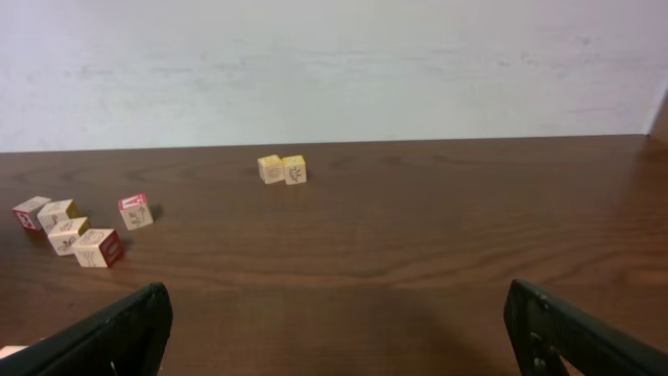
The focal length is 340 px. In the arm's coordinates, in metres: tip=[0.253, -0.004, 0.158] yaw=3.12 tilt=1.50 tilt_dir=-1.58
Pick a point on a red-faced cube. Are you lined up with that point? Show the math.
Red-faced cube: pixel (98, 250)
Spot straight below the gripper: below the picture
Offset right in the picture ~ -0.245 m
Offset up in the picture ~ 0.198 m
Picture right, in the arm's axes = (cos(yaw), sin(yaw)) = (cos(3.12), sin(3.12)) = (-1.000, 0.022)
Picture up, in the arm's axes = (-sin(yaw), cos(yaw)) = (-0.022, -1.000)
Move = offset right * picture right + offset up * picture up = -0.245 * (-1.000, 0.022) + 0.198 * (-0.022, -1.000) = (0.241, -0.203) m
Target = tip + move = (0.253, -0.004) + (0.241, -0.203) = (0.494, -0.207) m
Length of the move = sqrt(0.241**2 + (-0.203)**2) = 0.315 m
Lined up (within 0.02 m)? 0.315 >= 0.02, so no
